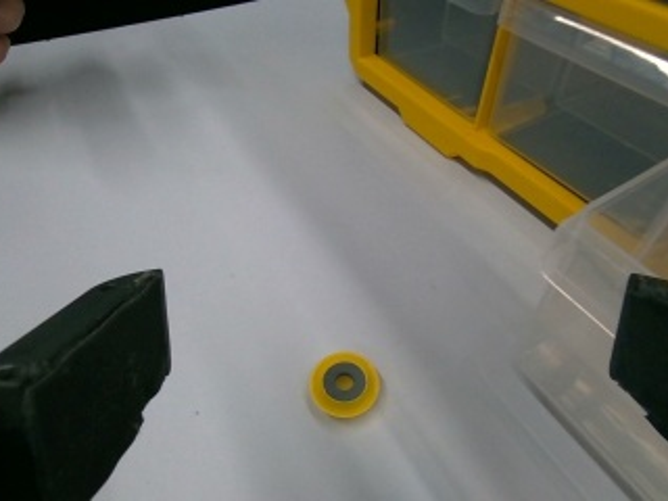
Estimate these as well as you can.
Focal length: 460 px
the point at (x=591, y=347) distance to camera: 14.2 cm.
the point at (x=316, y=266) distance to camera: 24.2 cm.
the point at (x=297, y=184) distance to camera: 28.8 cm.
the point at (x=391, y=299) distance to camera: 22.7 cm.
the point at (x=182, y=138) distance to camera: 32.4 cm.
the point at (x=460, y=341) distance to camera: 21.0 cm.
